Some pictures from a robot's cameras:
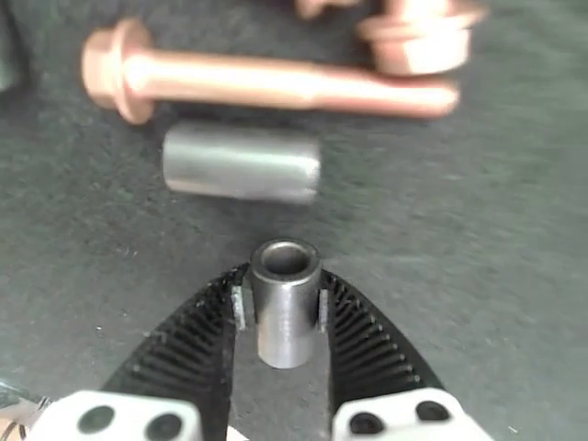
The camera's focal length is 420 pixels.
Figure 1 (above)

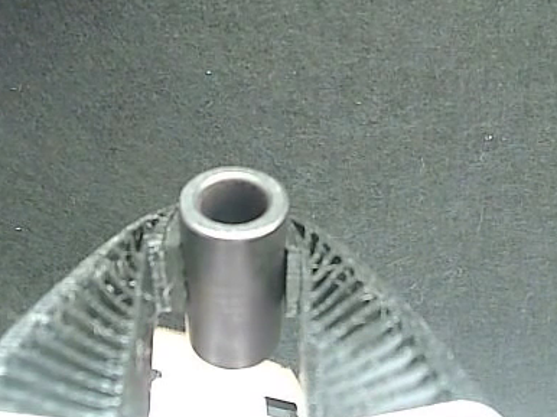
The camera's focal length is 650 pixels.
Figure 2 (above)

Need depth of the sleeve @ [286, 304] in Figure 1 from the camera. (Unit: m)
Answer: About 0.116 meters.
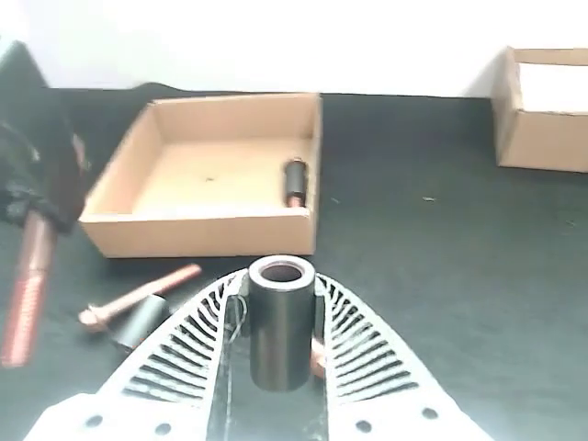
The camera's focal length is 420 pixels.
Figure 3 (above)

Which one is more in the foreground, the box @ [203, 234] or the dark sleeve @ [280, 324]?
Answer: The dark sleeve is in front.
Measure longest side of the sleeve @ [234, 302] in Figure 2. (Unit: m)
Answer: Probably 0.041 meters.
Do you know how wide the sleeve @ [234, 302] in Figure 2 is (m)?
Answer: 0.019 meters, roughly.
